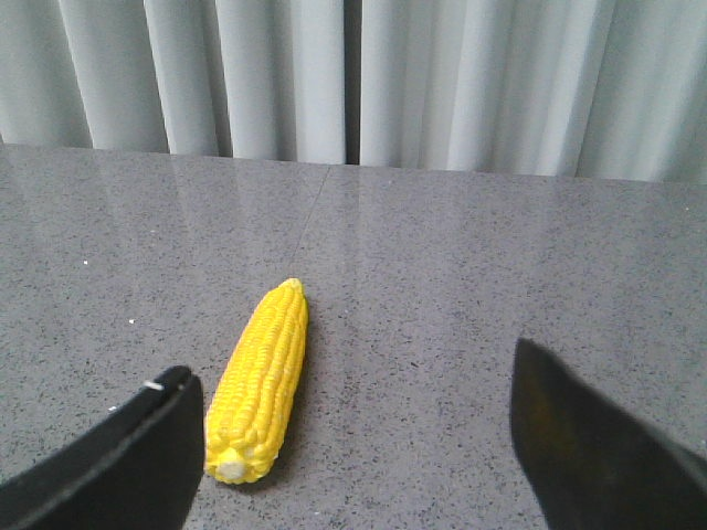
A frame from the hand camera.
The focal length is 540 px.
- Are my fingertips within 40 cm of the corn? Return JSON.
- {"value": true}
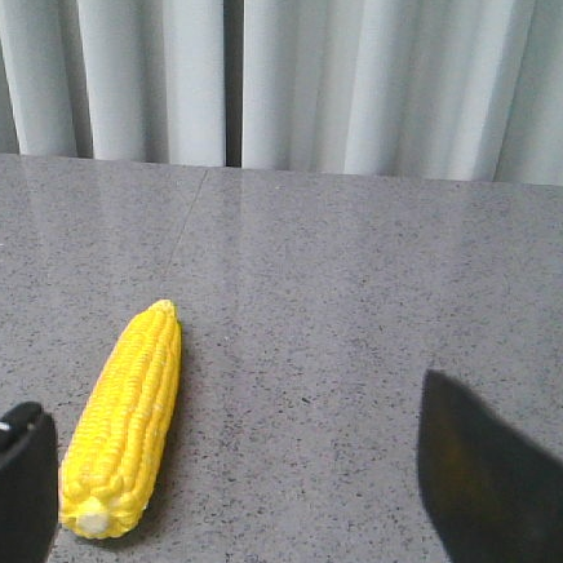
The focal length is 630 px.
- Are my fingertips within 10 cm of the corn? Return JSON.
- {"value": false}
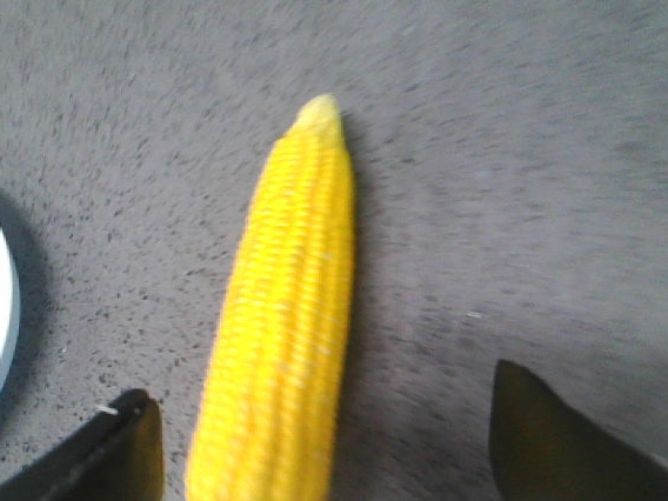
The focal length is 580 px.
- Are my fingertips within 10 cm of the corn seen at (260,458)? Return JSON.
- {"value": true}
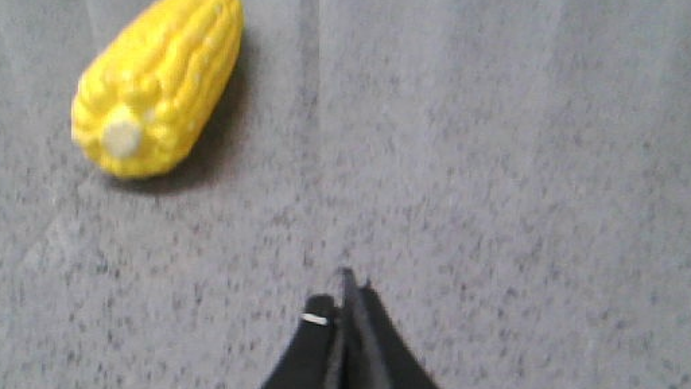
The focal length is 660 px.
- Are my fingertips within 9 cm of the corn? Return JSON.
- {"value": false}
